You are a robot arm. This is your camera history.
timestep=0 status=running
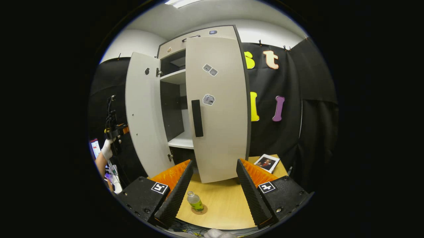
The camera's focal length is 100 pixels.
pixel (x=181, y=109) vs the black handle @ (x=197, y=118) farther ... pixel (x=181, y=109)
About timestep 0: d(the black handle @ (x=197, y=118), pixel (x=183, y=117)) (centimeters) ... 46.0
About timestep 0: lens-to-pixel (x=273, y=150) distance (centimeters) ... 98.4
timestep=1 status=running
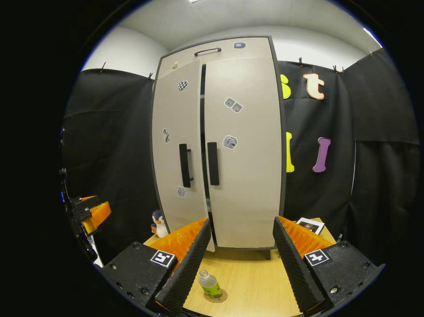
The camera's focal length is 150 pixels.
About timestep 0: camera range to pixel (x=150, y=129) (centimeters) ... 47.9
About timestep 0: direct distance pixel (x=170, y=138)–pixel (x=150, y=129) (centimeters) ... 18.7
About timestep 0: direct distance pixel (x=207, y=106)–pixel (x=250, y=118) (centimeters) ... 19.5
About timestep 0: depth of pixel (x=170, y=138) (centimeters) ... 64.2
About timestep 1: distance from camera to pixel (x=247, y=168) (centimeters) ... 44.7
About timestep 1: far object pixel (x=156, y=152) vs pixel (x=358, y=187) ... pixel (x=358, y=187)
